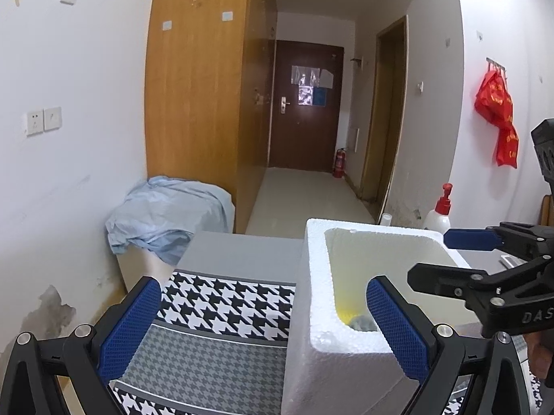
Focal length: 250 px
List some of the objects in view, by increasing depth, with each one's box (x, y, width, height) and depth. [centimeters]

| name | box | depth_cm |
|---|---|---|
| white bottle with red pump | [423, 183, 29, 51] | 34.5 |
| white styrofoam box | [117, 245, 57, 46] | 107.0 |
| light blue cloth | [106, 176, 128, 90] | 111.7 |
| brown door | [361, 18, 46, 203] | 246.1 |
| white paper sheet | [318, 69, 16, 20] | 332.3 |
| white paper sheet | [291, 66, 29, 21] | 335.5 |
| white paper sheet | [298, 86, 15, 19] | 345.6 |
| red fire extinguisher | [333, 149, 13, 29] | 364.3 |
| brown door | [269, 41, 75, 130] | 371.6 |

